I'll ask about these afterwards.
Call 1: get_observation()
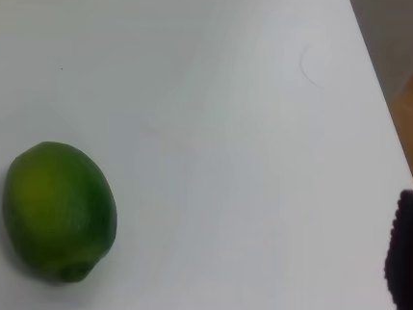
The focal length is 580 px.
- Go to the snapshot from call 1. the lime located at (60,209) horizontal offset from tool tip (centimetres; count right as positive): -4.6
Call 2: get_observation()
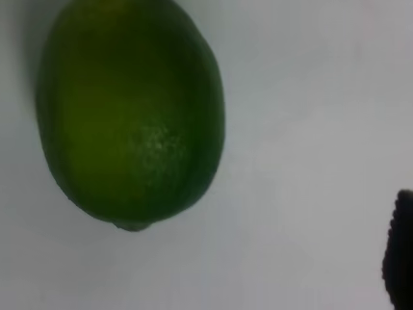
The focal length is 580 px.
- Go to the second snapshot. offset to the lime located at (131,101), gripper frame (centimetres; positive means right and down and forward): (-0.6, -0.8, 5.2)
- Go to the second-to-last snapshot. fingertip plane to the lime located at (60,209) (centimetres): 17.1
